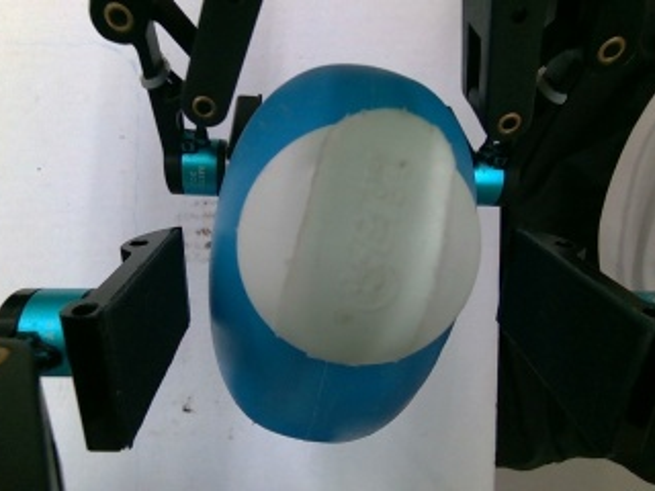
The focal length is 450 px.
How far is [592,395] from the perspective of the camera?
0.078 metres

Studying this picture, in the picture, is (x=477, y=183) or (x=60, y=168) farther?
(x=60, y=168)

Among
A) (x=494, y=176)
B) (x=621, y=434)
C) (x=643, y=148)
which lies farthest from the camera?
(x=643, y=148)

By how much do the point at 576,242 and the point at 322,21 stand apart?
275mm

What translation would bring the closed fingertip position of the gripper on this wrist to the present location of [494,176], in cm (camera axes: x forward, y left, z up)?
(0.8, -4.1, 2.6)

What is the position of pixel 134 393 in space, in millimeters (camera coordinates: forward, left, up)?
(80, 36, -27)

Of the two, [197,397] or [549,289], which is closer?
[549,289]

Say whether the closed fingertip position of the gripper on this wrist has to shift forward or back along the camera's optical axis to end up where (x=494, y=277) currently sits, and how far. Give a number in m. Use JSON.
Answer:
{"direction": "forward", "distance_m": 0.266}

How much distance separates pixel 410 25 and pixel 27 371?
388mm

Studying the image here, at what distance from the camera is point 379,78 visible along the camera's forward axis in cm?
9.6

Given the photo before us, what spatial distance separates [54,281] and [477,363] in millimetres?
355

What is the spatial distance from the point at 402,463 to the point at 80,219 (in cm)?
33.2

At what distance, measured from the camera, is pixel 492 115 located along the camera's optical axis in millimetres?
105

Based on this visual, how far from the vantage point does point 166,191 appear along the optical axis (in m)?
0.355

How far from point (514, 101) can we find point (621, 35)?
2.3 centimetres

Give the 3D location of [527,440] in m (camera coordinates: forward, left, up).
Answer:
(0.406, -0.179, -0.176)

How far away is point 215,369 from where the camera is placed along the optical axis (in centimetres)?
35.9

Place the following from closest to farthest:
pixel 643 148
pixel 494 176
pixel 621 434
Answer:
pixel 621 434
pixel 494 176
pixel 643 148

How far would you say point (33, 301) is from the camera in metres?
0.077

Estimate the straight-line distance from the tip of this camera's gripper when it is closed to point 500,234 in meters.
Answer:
0.306

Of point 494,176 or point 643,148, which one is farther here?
point 643,148

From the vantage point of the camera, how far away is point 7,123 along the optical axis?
34.3 cm

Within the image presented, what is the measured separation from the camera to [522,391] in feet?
1.298

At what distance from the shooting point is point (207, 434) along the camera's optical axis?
0.358 m

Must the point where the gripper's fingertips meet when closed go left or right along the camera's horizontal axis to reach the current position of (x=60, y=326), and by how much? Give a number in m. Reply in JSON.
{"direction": "left", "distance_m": 0.050}

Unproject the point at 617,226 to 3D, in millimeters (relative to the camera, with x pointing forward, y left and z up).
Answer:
(349, -221, 15)

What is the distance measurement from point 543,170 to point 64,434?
1.477ft
